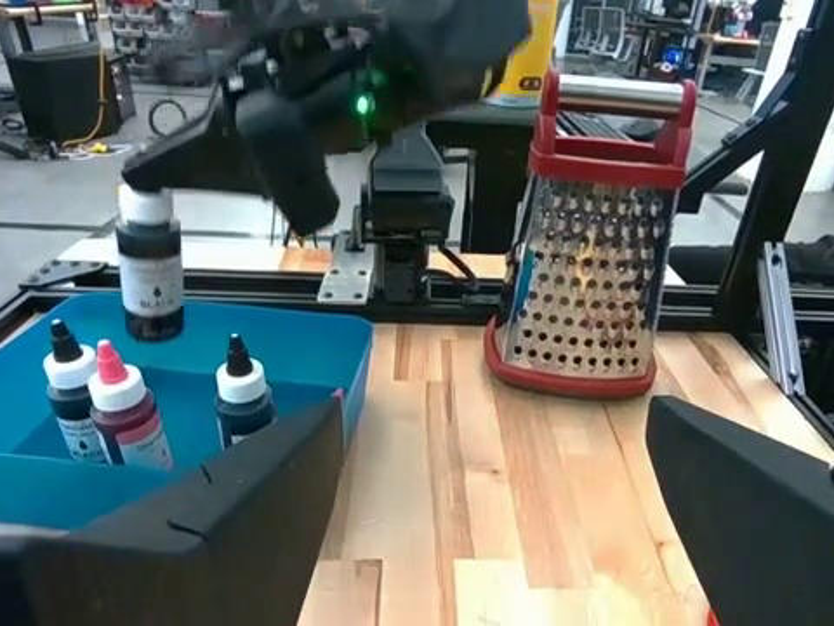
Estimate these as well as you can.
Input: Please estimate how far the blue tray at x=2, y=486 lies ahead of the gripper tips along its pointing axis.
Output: 17.0cm
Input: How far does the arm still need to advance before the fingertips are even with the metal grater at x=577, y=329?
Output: 33.7cm
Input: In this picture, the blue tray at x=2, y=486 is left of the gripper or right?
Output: Left
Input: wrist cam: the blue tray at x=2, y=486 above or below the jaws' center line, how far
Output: Down 14.4cm
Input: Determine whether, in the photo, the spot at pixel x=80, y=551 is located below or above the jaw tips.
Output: Below
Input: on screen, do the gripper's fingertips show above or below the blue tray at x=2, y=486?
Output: Above
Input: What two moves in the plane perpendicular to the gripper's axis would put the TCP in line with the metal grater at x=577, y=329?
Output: Right 9.4cm and down 11.2cm
